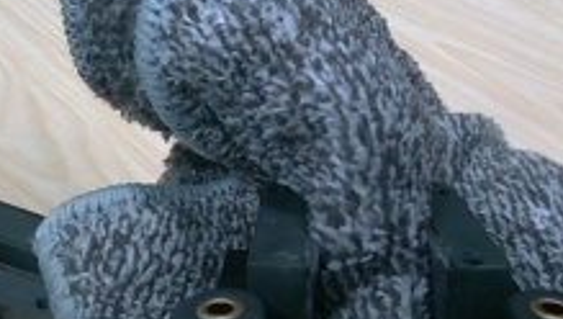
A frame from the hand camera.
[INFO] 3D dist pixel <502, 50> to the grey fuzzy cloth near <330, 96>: 0.254 meters
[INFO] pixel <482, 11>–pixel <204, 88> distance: 0.282 meters
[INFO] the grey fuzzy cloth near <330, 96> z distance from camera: 0.082 meters
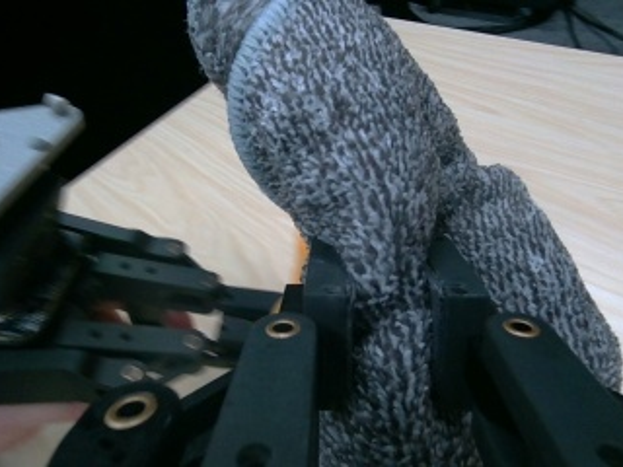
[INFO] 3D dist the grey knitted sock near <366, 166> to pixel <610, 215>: 0.267 meters
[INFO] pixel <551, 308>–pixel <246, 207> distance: 0.309 meters
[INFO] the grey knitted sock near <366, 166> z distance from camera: 0.078 meters
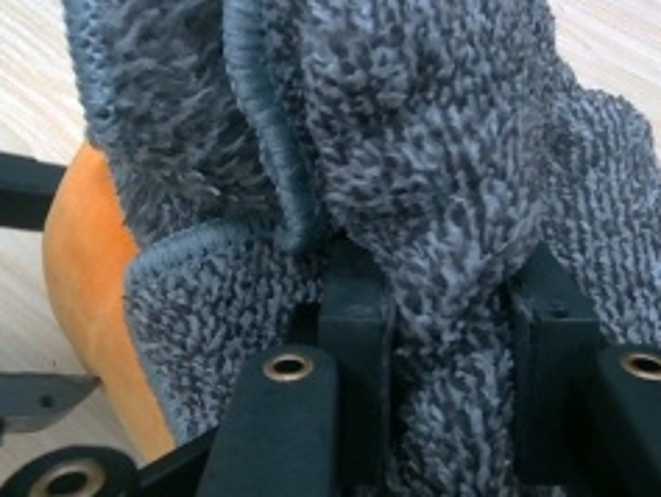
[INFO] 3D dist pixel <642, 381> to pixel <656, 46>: 0.295 meters
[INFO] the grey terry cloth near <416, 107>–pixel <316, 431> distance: 0.040 meters
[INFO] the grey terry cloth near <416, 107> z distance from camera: 0.075 meters
